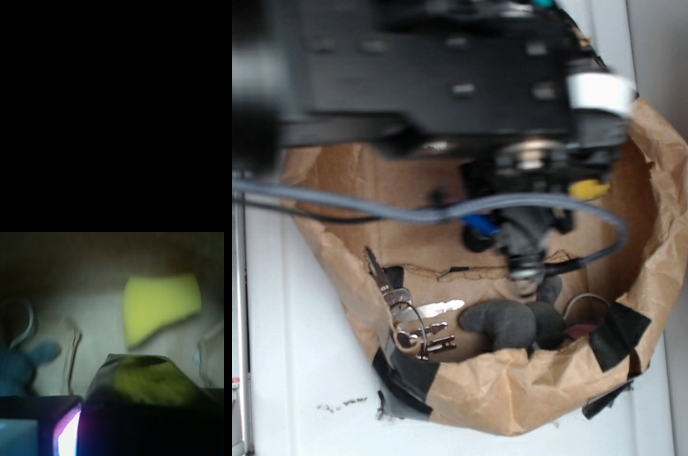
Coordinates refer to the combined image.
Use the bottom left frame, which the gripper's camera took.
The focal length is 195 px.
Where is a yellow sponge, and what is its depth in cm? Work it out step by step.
Pixel: (161, 304)
Opposite edges: (122, 313), (201, 308)
Apparent size = √((201 - 122)² + (313 - 308)²) = 79 px
Actual size ≈ 5.1 cm
Depth = focal length · actual size / apparent size = 195 · 5.1 / 79 = 12.6 cm
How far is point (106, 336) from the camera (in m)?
0.152
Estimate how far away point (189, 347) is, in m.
0.151
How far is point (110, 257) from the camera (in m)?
0.140
